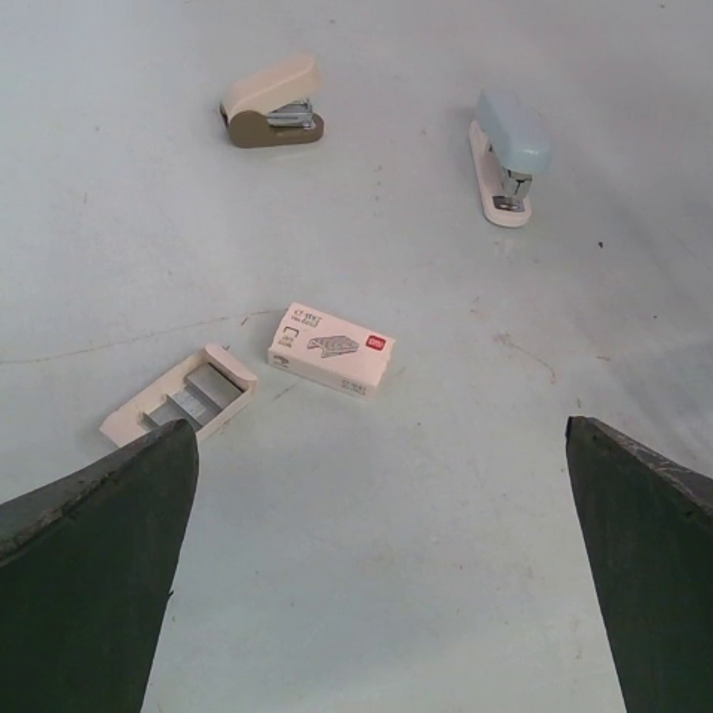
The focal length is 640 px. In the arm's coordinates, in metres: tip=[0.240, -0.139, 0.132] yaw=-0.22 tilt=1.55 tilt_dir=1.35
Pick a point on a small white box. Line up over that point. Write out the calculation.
Small white box: pixel (330, 349)
Spot straight below the gripper: (332, 606)
Offset right in the image ≈ -0.009 m
Offset up in the image ≈ 0.112 m
Image right, in the arm's axes = (cos(yaw), sin(yaw)) = (cos(-0.22), sin(-0.22)) = (0.976, -0.218)
Image up, in the arm's axes = (-sin(yaw), cos(yaw)) = (0.218, 0.976)
Move = offset right × image right + offset up × image up = -0.009 × (0.976, -0.218) + 0.112 × (0.218, 0.976) = (0.016, 0.111) m
New position = tip + move = (0.240, -0.139) + (0.016, 0.111) = (0.256, -0.028) m
Distance to move = √(0.016² + 0.111²) = 0.112 m
Already lined up (within 0.02 m)? 0.112 ≥ 0.02, so no
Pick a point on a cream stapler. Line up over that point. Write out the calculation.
Cream stapler: pixel (268, 110)
Spot straight below the gripper: (332, 606)
Offset right in the image ≈ -0.059 m
Offset up in the image ≈ 0.290 m
Image right, in the arm's axes = (cos(yaw), sin(yaw)) = (cos(-0.22), sin(-0.22)) = (0.976, -0.218)
Image up, in the arm's axes = (-sin(yaw), cos(yaw)) = (0.218, 0.976)
Move = offset right × image right + offset up × image up = -0.059 × (0.976, -0.218) + 0.290 × (0.218, 0.976) = (0.006, 0.296) m
New position = tip + move = (0.240, -0.139) + (0.006, 0.296) = (0.246, 0.157) m
Distance to move = √(0.006² + 0.296²) = 0.296 m
Already lined up (within 0.02 m)? 0.296 ≥ 0.02, so no
